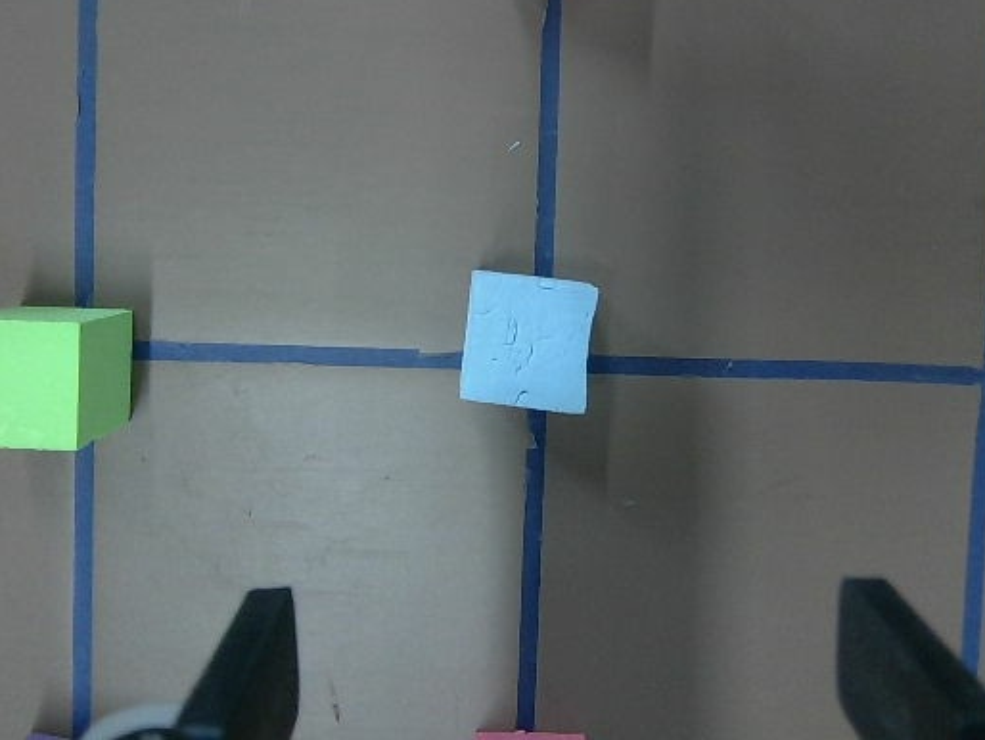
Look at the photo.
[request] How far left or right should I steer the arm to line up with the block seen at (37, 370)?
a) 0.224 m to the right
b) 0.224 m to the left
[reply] b
